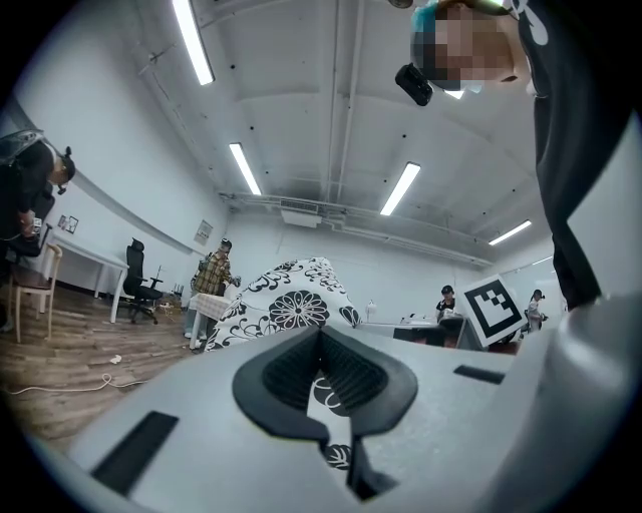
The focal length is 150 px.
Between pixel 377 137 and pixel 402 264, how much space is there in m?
3.067

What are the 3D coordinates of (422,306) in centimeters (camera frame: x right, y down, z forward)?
(270.6, 139.8, 341.1)

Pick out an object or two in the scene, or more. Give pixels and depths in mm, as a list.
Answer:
- cushion (285, 300): 259 mm

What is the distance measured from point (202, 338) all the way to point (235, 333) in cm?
264.6

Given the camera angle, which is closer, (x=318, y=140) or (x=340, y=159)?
(x=318, y=140)

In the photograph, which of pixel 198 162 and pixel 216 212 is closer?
pixel 198 162

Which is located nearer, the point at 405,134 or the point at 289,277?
the point at 289,277

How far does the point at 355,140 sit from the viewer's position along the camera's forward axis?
225.4 centimetres

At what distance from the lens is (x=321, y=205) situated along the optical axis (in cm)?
354.7

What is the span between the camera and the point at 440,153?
80.01 inches

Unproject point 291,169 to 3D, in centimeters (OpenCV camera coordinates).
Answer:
(-60.8, -178.7, 296.6)

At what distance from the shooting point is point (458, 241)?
3822 mm

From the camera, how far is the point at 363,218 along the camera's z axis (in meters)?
3.971

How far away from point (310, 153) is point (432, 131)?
2194 millimetres

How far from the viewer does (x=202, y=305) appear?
1.516 meters

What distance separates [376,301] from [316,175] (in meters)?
3.225

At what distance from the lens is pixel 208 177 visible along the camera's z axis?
2.894 meters

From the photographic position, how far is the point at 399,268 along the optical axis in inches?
147.05
